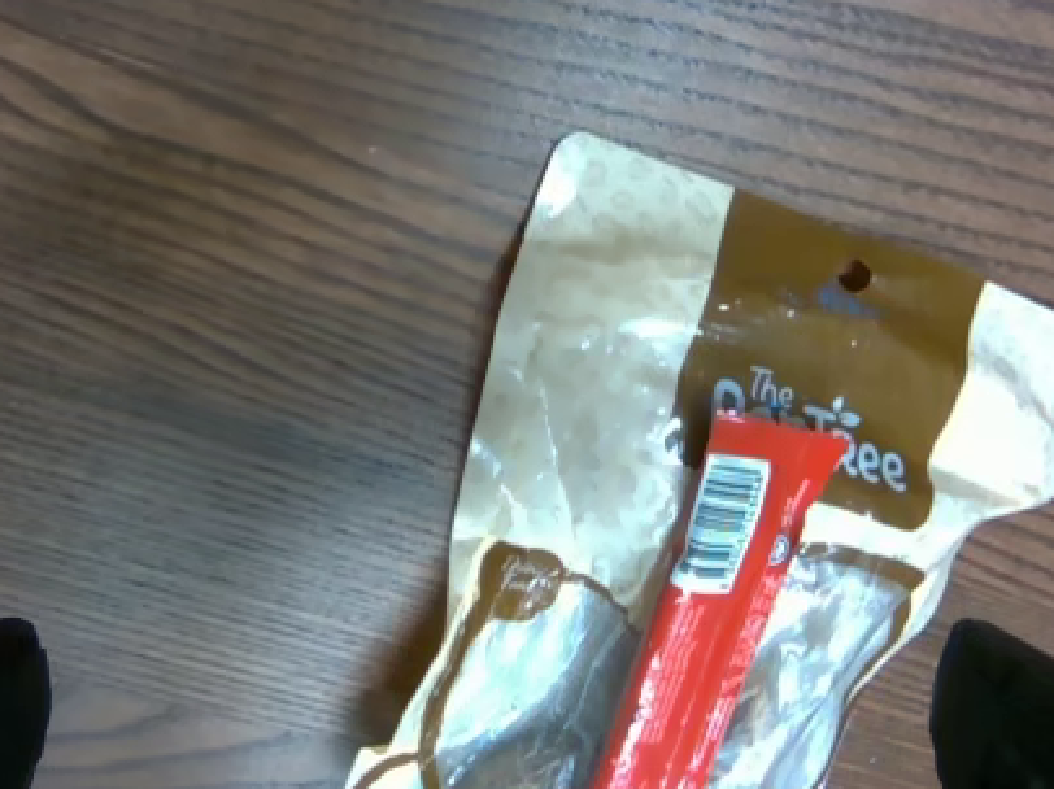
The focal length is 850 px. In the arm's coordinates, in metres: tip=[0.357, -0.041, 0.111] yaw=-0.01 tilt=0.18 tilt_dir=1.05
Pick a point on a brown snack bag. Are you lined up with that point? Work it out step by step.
Brown snack bag: pixel (611, 393)
Where the gripper would land: (434, 361)
Error right in the image ≈ 0.042 m
Error up in the image ≈ -0.006 m
Image right, in the arm's axes = (cos(yaw), sin(yaw)) = (cos(-0.01), sin(-0.01)) = (1.000, -0.010)
Image up, in the arm's axes = (-sin(yaw), cos(yaw)) = (0.010, 1.000)
Move = error right · image right + error up · image up = 0.042 · (1.000, -0.010) + (-0.006) · (0.010, 1.000) = (0.042, -0.006) m
Goal = tip + move = (0.357, -0.041) + (0.042, -0.006) = (0.399, -0.047) m
Distance to move = √(0.042² + (-0.006)²) = 0.042 m
Lined up (within 0.02 m)? 0.042 ≥ 0.02, so no
